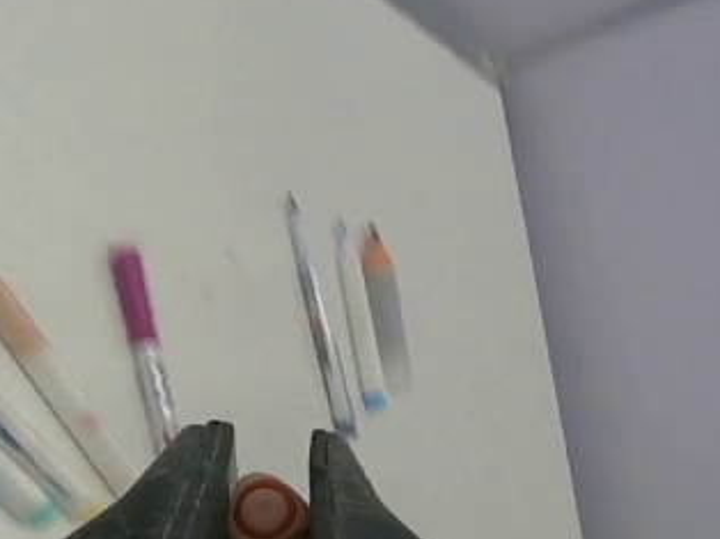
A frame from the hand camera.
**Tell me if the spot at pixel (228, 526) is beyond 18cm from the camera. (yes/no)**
No

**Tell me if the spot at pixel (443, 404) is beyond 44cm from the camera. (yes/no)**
Yes

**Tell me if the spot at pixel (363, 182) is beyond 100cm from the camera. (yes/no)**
No

